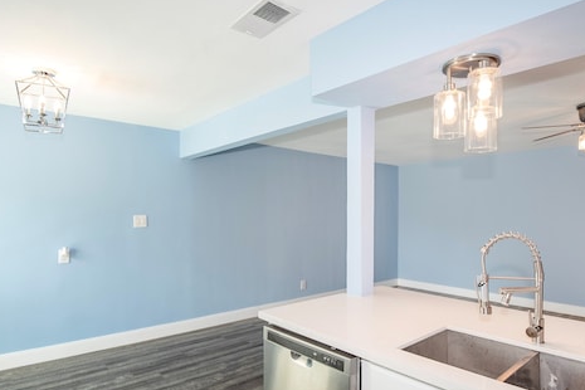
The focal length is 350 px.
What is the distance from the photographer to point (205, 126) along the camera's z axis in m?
3.88

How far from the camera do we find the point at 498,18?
1.27 meters

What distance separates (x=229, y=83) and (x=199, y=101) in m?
0.55

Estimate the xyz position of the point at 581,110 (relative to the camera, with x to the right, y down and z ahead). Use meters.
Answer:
(2.44, -0.71, 2.91)

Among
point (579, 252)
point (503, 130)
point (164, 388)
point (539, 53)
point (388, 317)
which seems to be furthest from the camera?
point (579, 252)

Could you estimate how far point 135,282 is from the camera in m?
3.93

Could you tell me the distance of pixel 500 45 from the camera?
4.54ft

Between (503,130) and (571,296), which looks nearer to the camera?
(503,130)

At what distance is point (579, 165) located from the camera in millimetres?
4567

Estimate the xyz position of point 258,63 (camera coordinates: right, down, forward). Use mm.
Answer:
(-219, -864, 2395)

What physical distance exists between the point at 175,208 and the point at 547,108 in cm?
392

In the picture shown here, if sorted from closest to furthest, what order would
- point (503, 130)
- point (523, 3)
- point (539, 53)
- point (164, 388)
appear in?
point (523, 3) < point (539, 53) < point (164, 388) < point (503, 130)

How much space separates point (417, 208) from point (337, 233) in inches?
70.4

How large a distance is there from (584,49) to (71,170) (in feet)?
13.4

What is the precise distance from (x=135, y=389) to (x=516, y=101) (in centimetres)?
389

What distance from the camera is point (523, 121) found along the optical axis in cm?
345

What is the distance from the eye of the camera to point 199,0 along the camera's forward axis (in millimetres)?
1720

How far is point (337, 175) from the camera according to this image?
19.0ft

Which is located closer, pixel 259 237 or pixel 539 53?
pixel 539 53

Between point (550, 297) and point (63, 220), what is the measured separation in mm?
6124

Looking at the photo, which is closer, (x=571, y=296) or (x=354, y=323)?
(x=354, y=323)

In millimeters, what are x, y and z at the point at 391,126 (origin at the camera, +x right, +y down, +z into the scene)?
(1085, -737, 3830)

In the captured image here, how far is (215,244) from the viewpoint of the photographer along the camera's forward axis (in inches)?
177
